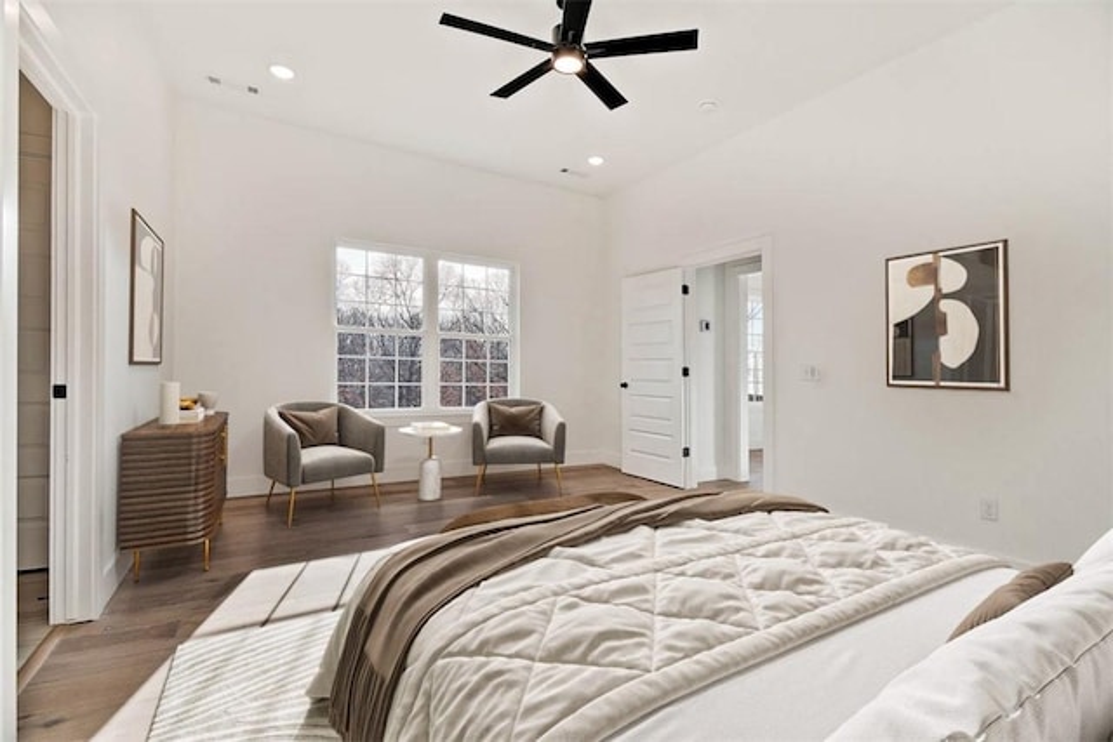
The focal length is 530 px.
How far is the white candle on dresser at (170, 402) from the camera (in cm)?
285.5
